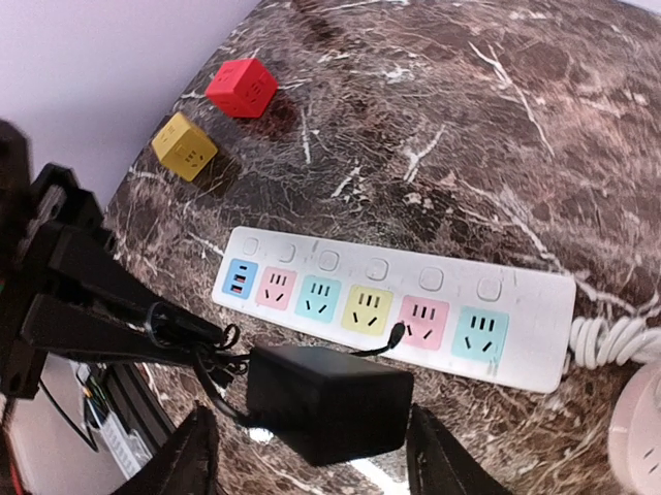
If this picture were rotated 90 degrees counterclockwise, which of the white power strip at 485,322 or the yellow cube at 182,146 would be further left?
the yellow cube
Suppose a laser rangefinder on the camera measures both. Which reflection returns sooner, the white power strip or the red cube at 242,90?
the white power strip
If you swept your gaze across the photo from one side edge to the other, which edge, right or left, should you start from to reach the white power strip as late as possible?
left
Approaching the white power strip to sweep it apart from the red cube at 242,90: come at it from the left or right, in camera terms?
left
